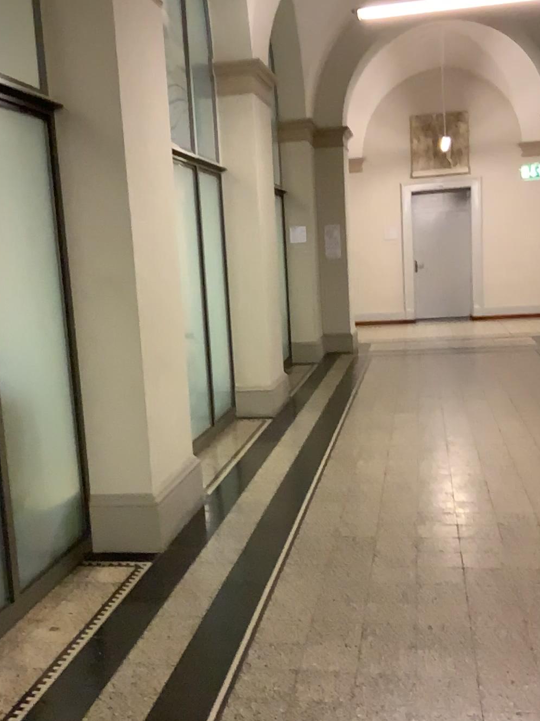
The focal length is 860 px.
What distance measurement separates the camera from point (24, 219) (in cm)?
385

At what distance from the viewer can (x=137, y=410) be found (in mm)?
4207

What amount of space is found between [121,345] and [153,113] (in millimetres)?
1244

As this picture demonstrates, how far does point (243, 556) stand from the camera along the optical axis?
13.4 feet

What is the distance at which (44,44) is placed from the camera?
4.01 meters

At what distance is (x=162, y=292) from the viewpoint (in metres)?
4.50

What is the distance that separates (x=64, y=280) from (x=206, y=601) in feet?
5.57

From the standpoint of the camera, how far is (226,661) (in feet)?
9.90

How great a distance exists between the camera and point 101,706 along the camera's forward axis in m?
2.74

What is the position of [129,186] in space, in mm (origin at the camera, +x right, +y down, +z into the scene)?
(-679, -838, 4174)

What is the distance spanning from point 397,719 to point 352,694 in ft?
0.65

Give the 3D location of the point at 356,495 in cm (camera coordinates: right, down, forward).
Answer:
(49, 76, 490)

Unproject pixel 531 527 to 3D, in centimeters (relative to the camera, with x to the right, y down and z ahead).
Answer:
(127, 81, 423)

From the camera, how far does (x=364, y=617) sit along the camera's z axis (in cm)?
333

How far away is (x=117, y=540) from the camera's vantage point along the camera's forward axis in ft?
13.9
